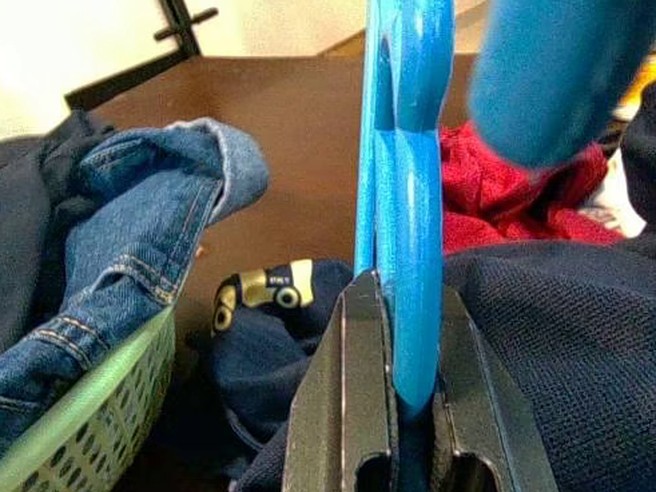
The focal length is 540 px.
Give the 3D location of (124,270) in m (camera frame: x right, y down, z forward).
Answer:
(-0.077, 0.009, 0.208)

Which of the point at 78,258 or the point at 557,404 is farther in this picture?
the point at 78,258

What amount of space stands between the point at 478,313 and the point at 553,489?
0.055 metres

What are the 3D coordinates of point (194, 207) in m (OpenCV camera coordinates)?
(-0.058, -0.017, 0.237)

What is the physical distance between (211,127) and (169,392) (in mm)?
133

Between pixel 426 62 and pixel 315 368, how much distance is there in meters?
0.044

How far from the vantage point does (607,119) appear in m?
0.062

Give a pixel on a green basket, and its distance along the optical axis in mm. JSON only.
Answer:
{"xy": [67, 441], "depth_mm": 189}

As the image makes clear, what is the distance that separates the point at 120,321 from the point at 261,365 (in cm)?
6.5

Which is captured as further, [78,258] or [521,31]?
[78,258]

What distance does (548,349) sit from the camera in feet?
0.360

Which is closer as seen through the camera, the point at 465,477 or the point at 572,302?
the point at 465,477

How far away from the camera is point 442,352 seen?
0.260 feet

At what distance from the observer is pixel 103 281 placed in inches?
8.15

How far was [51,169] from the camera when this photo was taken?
282 millimetres

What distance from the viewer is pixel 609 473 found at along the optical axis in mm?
94

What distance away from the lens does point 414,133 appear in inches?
2.61

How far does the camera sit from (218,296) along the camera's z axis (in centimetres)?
27.2
